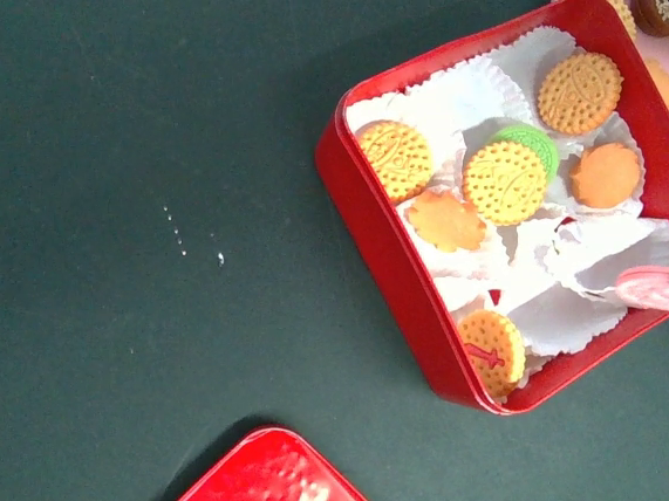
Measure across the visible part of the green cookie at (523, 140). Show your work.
Actual size ≈ 3.8 cm
Endpoints: (503, 128), (557, 163)
Size in pixels = √((557 − 503)² + (163 − 128)²) = 64 px
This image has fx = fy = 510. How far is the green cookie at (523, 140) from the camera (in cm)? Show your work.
Distance = focal length × actual size ÷ size in pixels = 510 × 3.8 ÷ 64 = 30.3 cm
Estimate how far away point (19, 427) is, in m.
0.256
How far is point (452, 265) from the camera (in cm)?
29.6
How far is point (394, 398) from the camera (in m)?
0.296
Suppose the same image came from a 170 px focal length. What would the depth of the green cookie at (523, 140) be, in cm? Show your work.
Distance = focal length × actual size ÷ size in pixels = 170 × 3.8 ÷ 64 = 10.1 cm
